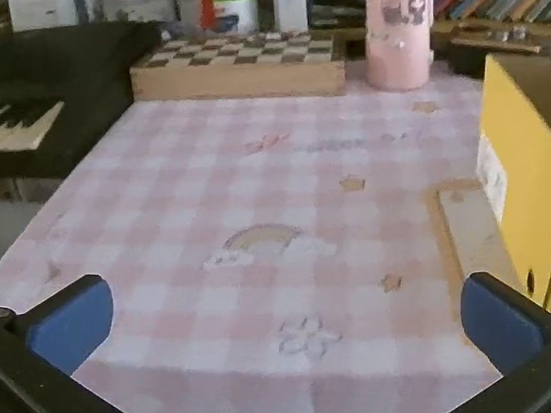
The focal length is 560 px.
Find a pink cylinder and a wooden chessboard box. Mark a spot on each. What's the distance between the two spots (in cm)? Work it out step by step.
Pink cylinder: at (399, 3), depth ≈ 66.4 cm
Wooden chessboard box: at (276, 64), depth ≈ 70.2 cm
Gap across the image ≈ 16.9 cm
Depth gap = 70.2 − 66.4 = 3.8 cm
Distance = √(gap across the image² + depth gap²) = √(16.9² + 3.8²) = 17.3 cm
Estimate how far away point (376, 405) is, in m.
0.311
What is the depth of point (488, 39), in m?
0.723
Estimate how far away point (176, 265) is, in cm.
41.6
